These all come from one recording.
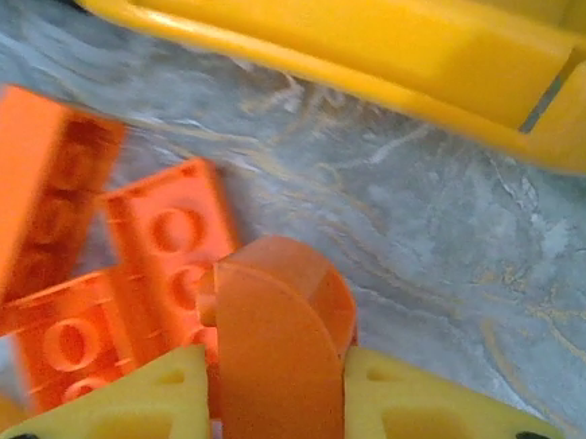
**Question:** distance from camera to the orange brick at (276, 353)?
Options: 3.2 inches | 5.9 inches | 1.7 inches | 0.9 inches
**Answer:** 3.2 inches

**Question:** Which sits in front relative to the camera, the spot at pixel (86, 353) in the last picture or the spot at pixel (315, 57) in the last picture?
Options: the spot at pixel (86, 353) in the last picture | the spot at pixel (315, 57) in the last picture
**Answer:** the spot at pixel (315, 57) in the last picture

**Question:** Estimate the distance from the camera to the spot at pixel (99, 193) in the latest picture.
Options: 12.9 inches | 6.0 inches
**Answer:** 6.0 inches

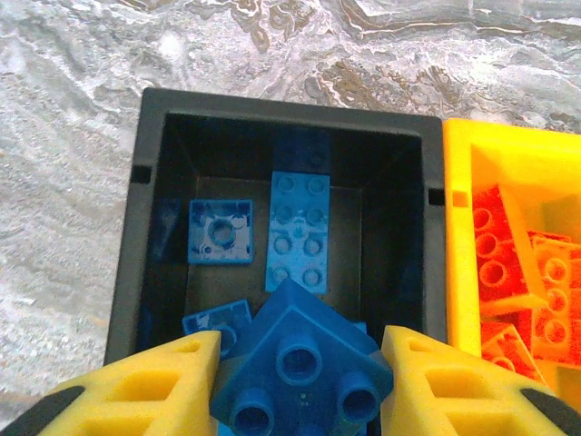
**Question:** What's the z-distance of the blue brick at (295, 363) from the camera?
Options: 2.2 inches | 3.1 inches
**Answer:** 3.1 inches

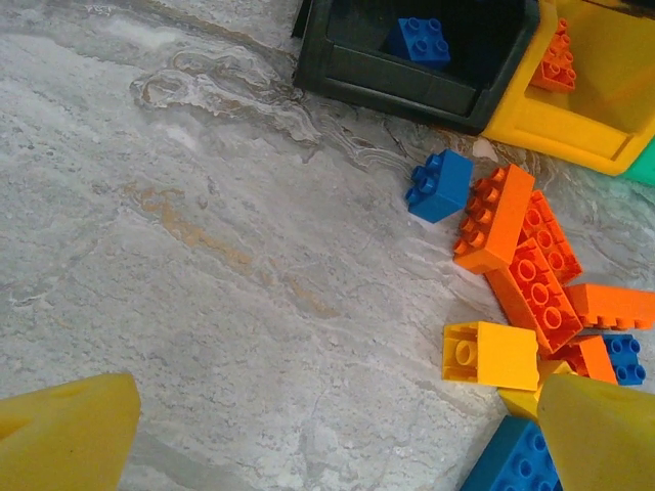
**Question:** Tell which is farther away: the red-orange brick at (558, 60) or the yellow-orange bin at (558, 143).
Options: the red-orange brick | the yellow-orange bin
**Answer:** the red-orange brick

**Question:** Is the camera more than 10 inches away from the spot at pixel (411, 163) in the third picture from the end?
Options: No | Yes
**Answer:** No

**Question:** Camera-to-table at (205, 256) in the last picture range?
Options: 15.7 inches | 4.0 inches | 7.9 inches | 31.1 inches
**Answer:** 7.9 inches

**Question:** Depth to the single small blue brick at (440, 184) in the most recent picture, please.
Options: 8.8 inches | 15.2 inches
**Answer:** 8.8 inches

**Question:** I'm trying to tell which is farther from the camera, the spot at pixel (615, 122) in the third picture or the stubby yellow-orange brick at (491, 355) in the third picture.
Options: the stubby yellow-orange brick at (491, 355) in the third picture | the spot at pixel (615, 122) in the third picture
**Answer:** the spot at pixel (615, 122) in the third picture

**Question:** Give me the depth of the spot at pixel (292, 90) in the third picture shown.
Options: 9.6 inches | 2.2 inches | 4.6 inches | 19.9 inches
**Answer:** 9.6 inches

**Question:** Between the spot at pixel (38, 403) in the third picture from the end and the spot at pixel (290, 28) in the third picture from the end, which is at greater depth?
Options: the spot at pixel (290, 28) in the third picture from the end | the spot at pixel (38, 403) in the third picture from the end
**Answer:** the spot at pixel (38, 403) in the third picture from the end

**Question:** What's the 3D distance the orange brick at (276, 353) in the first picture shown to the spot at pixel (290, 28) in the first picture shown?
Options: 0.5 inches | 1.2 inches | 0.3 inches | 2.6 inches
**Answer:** 2.6 inches

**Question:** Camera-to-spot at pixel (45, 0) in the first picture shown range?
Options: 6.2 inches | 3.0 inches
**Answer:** 6.2 inches

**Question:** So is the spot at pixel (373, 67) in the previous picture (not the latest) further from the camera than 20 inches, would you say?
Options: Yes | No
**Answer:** No

